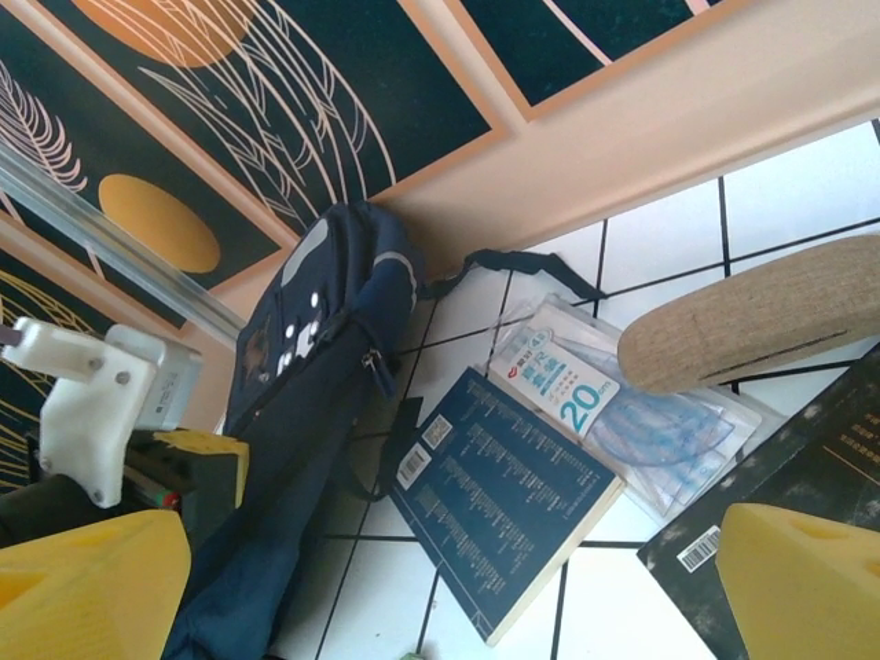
the blue book width, estimated (cm) ... 12.4
3D distance between the backpack at (316, 344) and the blue book at (497, 494) (cm) ... 18.0
